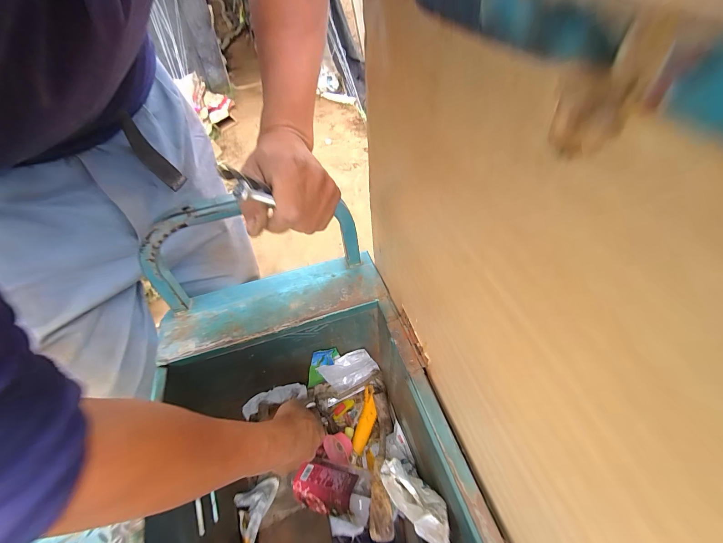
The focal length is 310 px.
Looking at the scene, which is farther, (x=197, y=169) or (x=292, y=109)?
(x=197, y=169)

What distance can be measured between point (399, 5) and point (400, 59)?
1.03 inches

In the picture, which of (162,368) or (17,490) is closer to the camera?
(17,490)

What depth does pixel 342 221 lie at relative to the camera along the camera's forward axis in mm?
415

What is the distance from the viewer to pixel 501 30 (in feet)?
0.368

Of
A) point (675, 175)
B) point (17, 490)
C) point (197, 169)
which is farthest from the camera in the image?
point (197, 169)

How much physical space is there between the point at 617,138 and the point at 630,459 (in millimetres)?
170

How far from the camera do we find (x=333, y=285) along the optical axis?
0.444m

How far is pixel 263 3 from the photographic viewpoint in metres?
0.323

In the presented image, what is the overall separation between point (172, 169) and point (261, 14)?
25.1cm

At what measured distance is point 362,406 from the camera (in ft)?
2.124

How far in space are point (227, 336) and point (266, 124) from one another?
26.0cm

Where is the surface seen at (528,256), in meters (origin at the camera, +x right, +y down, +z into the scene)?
(0.072, -0.006, 0.133)

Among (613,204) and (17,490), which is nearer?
(613,204)

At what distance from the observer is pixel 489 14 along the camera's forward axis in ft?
0.376

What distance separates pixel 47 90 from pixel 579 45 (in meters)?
0.266

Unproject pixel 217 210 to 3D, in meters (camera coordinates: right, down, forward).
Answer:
(-0.161, -0.068, 0.345)

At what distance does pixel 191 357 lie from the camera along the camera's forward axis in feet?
1.261

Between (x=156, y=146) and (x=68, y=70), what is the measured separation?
295mm

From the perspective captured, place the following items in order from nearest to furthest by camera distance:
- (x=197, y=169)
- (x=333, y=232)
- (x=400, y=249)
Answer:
(x=400, y=249) < (x=197, y=169) < (x=333, y=232)

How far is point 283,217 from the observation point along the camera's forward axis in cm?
26.8

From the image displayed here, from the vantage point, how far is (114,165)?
1.395ft

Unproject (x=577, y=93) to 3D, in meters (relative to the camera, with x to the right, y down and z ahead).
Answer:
(0.064, -0.053, 0.092)
